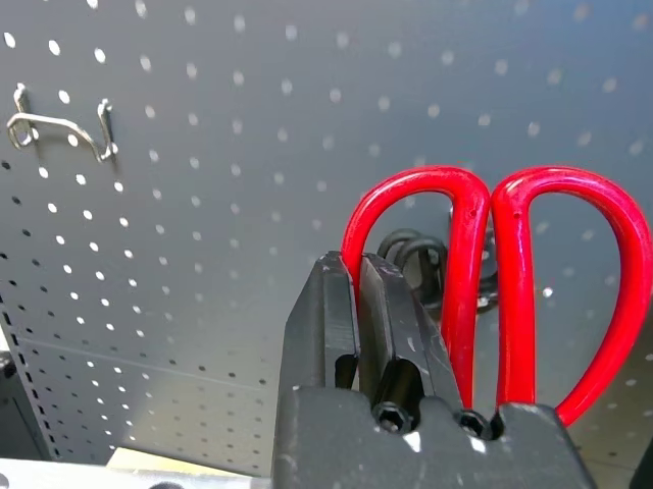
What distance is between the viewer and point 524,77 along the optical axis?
171 millimetres

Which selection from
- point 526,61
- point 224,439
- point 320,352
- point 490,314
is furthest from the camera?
point 224,439

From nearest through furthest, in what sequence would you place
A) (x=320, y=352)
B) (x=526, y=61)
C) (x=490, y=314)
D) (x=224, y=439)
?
(x=320, y=352)
(x=526, y=61)
(x=490, y=314)
(x=224, y=439)

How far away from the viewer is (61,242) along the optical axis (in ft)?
0.87

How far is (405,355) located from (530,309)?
0.04 m

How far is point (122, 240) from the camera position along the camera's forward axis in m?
0.26

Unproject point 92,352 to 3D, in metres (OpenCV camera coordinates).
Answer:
(-0.184, 0.083, 0.322)

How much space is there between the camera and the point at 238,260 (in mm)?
248

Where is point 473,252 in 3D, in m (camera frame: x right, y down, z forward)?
(0.039, 0.000, 0.102)

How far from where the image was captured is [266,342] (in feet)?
0.93

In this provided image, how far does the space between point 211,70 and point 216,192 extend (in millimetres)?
64

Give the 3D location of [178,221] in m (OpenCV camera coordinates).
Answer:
(-0.086, -0.017, 0.241)

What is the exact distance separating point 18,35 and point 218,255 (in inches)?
5.82

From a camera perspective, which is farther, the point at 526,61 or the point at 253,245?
the point at 253,245

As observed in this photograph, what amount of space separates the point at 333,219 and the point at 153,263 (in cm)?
12.5

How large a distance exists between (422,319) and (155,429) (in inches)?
14.09

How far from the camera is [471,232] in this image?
0.10 metres

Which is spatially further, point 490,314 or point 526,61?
point 490,314

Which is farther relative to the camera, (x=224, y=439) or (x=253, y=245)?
(x=224, y=439)

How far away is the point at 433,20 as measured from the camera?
0.543 feet

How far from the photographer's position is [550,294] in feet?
0.73

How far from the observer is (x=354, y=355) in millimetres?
78

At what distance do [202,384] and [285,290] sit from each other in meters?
0.13
